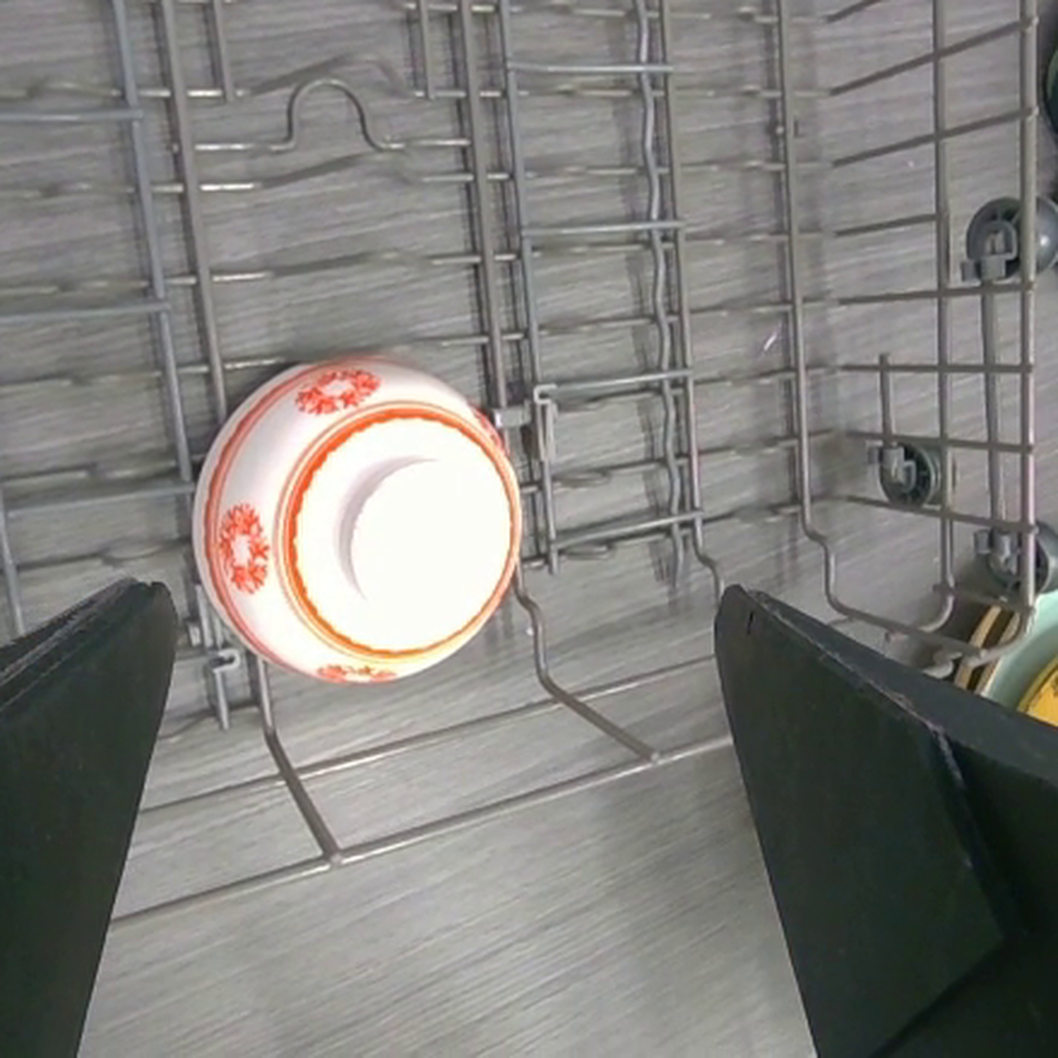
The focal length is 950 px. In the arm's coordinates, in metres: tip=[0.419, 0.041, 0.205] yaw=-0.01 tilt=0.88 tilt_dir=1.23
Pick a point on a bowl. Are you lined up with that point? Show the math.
Bowl: pixel (357, 498)
Where the gripper would land if it went straight down: (276, 520)
Gap right in the picture ≈ 0.021 m
Gap up in the picture ≈ 0.007 m
Picture right, in the arm's axes = (cos(yaw), sin(yaw)) = (cos(-0.01), sin(-0.01)) = (1.000, -0.010)
Picture up, in the arm's axes = (-sin(yaw), cos(yaw)) = (0.010, 1.000)
Move = gap right × picture right + gap up × picture up = 0.021 × (1.000, -0.010) + 0.007 × (0.010, 1.000) = (0.021, 0.007) m
Goal = tip + move = (0.419, 0.041) + (0.021, 0.007) = (0.440, 0.048) m
Distance to move = √(0.021² + 0.007²) = 0.022 m
Lined up (within 0.02 m)? 0.022 ≥ 0.02, so no
